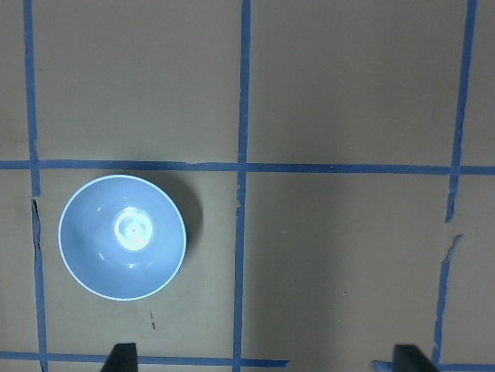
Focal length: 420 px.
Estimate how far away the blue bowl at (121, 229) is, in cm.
44.6
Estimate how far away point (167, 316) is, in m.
0.51
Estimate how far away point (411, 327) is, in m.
0.50
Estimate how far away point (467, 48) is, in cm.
45.1
